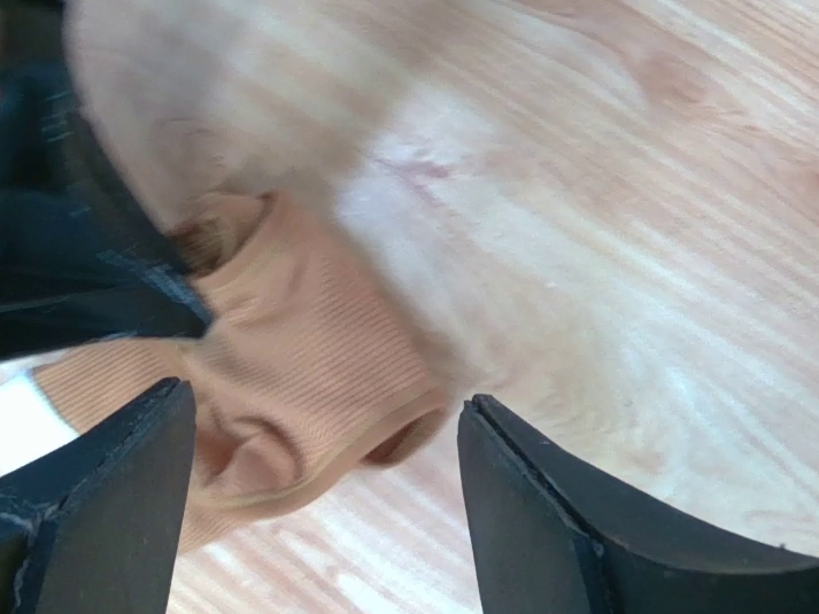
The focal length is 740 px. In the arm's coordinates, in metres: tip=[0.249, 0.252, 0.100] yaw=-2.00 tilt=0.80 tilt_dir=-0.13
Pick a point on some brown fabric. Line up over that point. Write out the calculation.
Brown fabric: at (322, 399)
Where the gripper would land: (404, 343)
Offset right in the image ≈ -0.023 m
Offset up in the image ≈ -0.017 m
Image right, in the arm's axes = (cos(yaw), sin(yaw)) = (cos(-2.00), sin(-2.00)) = (-0.416, -0.909)
Image up, in the arm's axes = (-sin(yaw), cos(yaw)) = (0.909, -0.416)
Move = offset right * image right + offset up * image up = -0.023 * (-0.416, -0.909) + (-0.017) * (0.909, -0.416) = (-0.006, 0.028) m
Target = tip + move = (0.249, 0.252) + (-0.006, 0.028) = (0.243, 0.280) m
Distance to move = sqrt((-0.006)^2 + 0.028^2) = 0.029 m
Lined up to begin with (within 0.02 m)? 0.029 >= 0.02, so no
